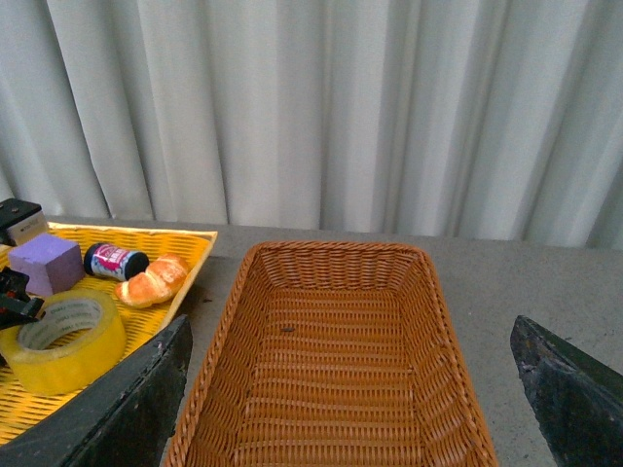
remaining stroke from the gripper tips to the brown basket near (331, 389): 0.189 m
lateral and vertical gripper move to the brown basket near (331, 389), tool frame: 0.011 m right, 0.262 m down
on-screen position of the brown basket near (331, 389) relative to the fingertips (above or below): below
